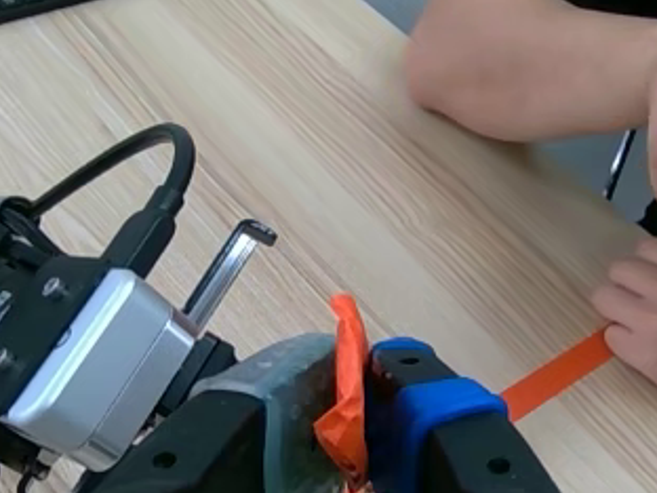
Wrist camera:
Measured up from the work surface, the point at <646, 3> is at 12 centimetres.
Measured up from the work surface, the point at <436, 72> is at 5 centimetres.
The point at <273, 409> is 31 centimetres above the work surface.
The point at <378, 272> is 0 centimetres above the work surface.
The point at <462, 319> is 0 centimetres above the work surface.
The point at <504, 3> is 11 centimetres above the work surface.
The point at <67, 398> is 23 centimetres above the work surface.
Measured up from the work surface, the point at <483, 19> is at 10 centimetres.
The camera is 40 centimetres above the work surface.
